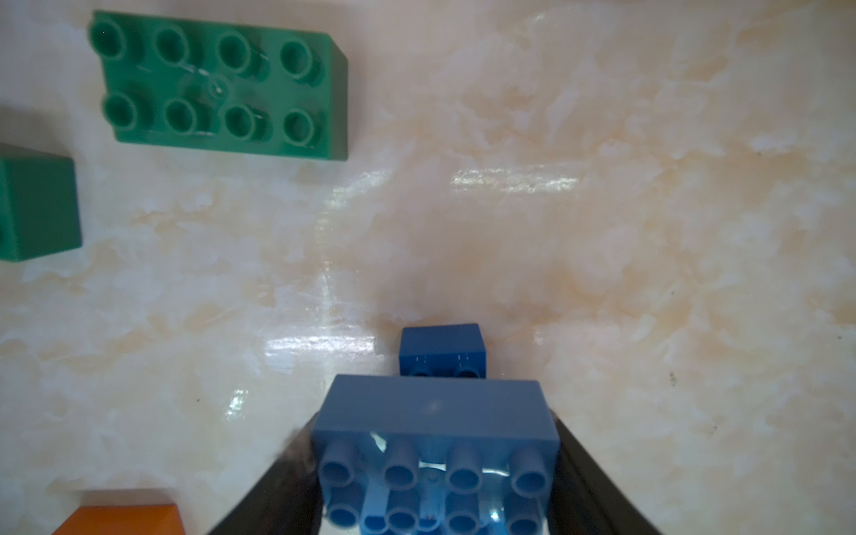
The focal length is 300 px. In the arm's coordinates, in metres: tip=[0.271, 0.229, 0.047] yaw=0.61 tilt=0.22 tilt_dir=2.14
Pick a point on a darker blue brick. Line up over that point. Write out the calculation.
Darker blue brick: pixel (442, 349)
Where the gripper would land: (430, 432)
Error right in the image ≈ 0.004 m
Error up in the image ≈ 0.018 m
Image right, in the arm's axes = (cos(yaw), sin(yaw)) = (cos(0.61), sin(0.61)) = (0.820, 0.573)
Image up, in the arm's axes = (-sin(yaw), cos(yaw)) = (-0.573, 0.820)
Move = error right · image right + error up · image up = 0.004 · (0.820, 0.573) + 0.018 · (-0.573, 0.820) = (-0.007, 0.017) m
New position = tip + move = (0.271, 0.229) + (-0.007, 0.017) = (0.264, 0.246) m
Length of the move = √((-0.007)² + 0.017²) = 0.018 m
Lined up already (within 0.02 m)? 0.018 < 0.02, so yes
